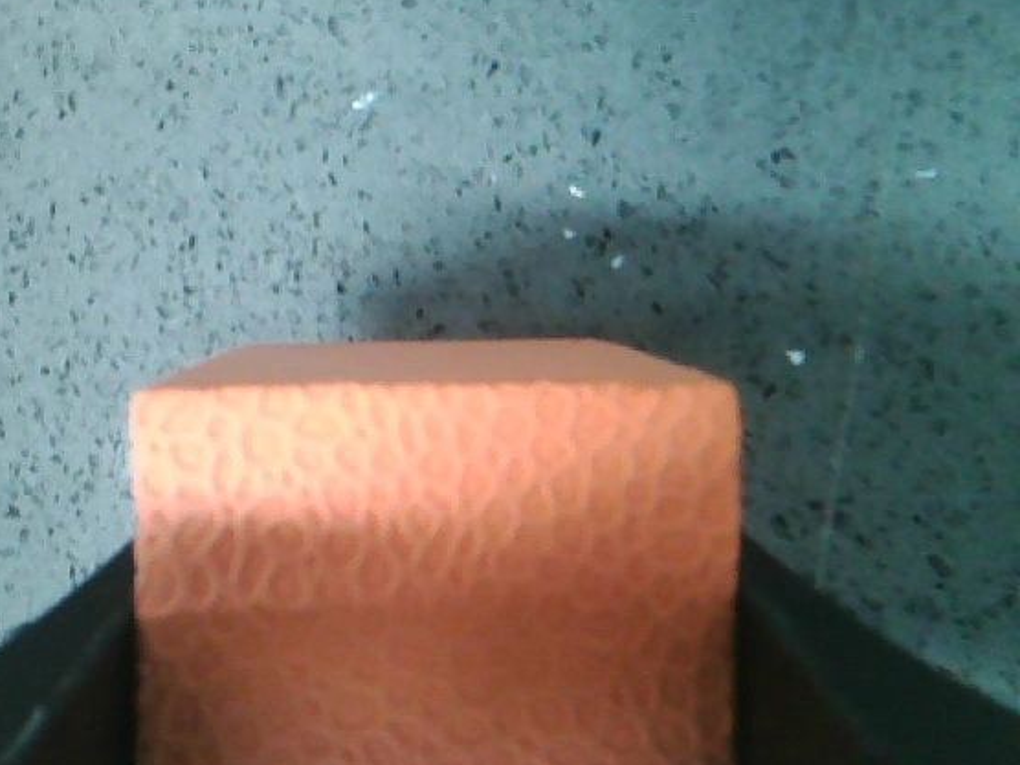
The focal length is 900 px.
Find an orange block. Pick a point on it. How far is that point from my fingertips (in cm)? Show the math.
Where the fingertips would meet: pixel (450, 560), depth ≈ 11.7 cm
Orange block: pixel (443, 558), depth ≈ 8.6 cm
Forward = object depth - fingertip depth = 8.6 - 11.7 = -3.1 cm
Right of the fingertips ≈ -0.1 cm
Down from the fingertips ≈ -0.9 cm
Straight-line distance = √(forward² + right² + down²) = √((-3.1)² + (-0.1)² + (-0.9)²) = 3.2 cm
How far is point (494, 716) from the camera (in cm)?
8.6
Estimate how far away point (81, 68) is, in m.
0.183
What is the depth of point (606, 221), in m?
0.164
